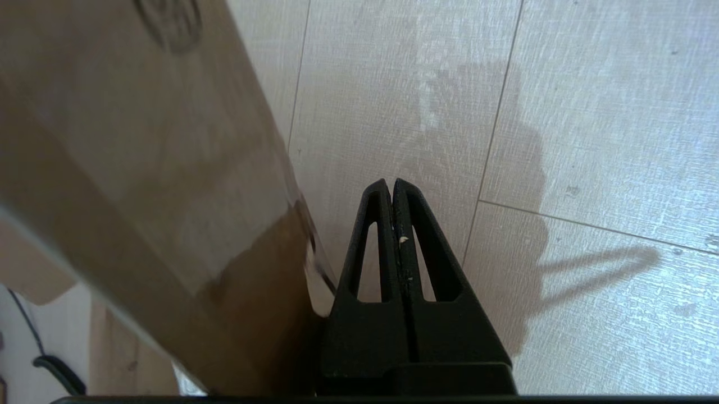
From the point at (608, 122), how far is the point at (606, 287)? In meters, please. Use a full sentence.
A string stretched from the point at (608, 122) to the point at (606, 287) would measure 0.110 metres.

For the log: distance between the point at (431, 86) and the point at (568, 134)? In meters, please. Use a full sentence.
The Euclidean distance from the point at (431, 86) to the point at (568, 134) measures 0.107 metres.

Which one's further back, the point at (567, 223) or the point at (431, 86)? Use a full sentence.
When the point at (567, 223) and the point at (431, 86) are compared by camera distance, the farther is the point at (431, 86).

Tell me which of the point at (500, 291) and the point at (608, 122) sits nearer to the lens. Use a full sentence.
For the point at (500, 291) versus the point at (608, 122), closer to the camera is the point at (608, 122).

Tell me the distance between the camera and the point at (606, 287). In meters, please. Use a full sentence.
The depth of the point at (606, 287) is 0.239 metres.

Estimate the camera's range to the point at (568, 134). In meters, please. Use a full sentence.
The point at (568, 134) appears at a camera distance of 0.246 metres.

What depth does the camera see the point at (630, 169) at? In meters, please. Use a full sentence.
The z-distance from the camera to the point at (630, 169) is 0.230 metres.

